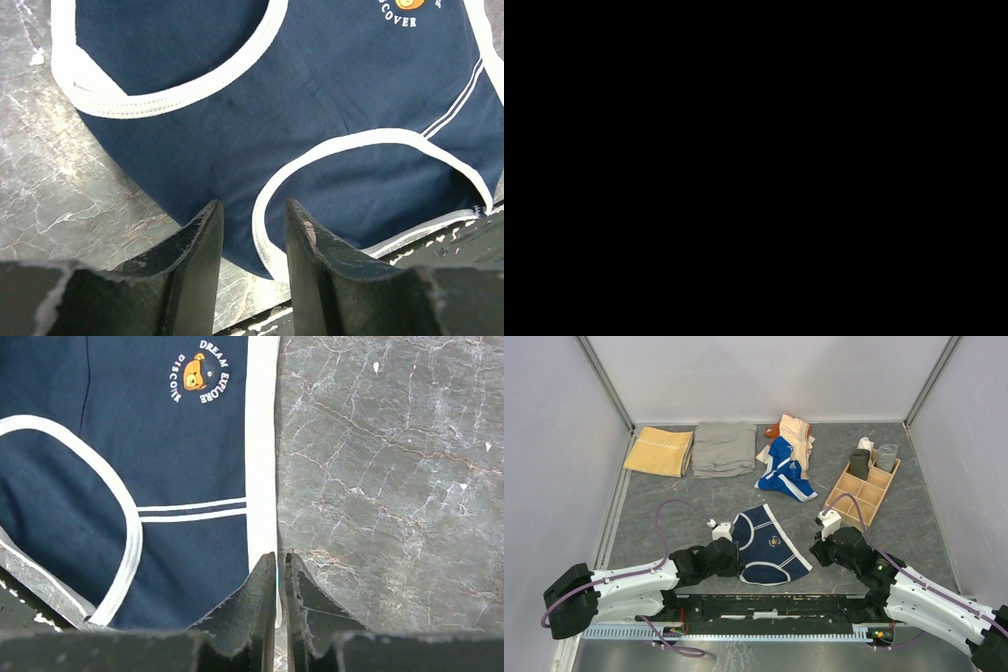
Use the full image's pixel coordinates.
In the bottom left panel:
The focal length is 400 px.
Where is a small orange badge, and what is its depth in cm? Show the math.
Location: (195, 378)
Edges: (193, 360), (195, 390)
Apparent size = sqrt((195 - 193)^2 + (390 - 360)^2) = 30 px
True size: about 1.8 cm
Distance = focal length * true size / apparent size = 400 * 1.8 / 30 = 24.0 cm
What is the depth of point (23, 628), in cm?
24.8
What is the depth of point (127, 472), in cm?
23.9
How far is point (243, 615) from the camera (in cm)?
8.8
